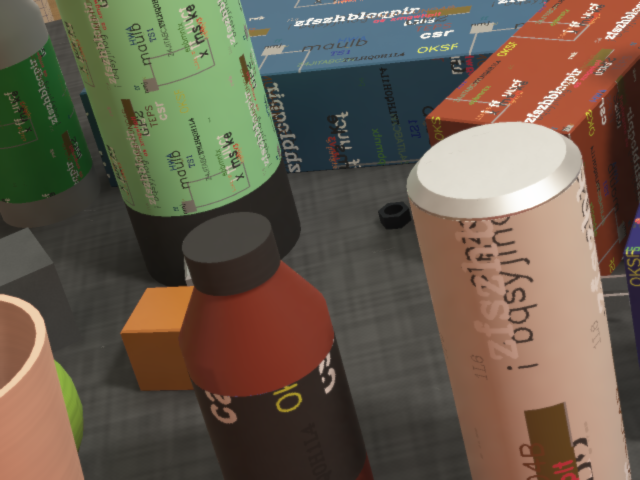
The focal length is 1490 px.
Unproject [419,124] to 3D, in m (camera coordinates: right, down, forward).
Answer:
(0.048, -0.056, 0.722)

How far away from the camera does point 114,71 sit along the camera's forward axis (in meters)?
0.627

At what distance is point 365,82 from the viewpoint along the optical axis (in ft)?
2.350

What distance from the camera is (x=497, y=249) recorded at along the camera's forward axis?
0.433 m

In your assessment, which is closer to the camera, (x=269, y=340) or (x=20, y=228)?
(x=269, y=340)

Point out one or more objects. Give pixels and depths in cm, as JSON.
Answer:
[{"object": "nut", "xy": [394, 215], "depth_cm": 68.4}]

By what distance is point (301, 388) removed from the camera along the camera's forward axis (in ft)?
1.612

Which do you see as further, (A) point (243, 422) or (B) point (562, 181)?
(A) point (243, 422)

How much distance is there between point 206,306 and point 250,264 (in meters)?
0.022

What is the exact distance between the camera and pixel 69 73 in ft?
3.064

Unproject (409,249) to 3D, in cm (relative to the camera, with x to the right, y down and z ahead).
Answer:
(4.0, 0.4, 67.0)

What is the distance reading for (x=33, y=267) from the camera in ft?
2.125

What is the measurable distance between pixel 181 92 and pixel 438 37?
0.149m

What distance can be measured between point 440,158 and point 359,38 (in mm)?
293

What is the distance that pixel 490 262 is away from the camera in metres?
0.436

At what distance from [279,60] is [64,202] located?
134 millimetres

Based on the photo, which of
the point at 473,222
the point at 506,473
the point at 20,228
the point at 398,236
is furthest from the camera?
the point at 20,228

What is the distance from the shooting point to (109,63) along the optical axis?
0.625 meters
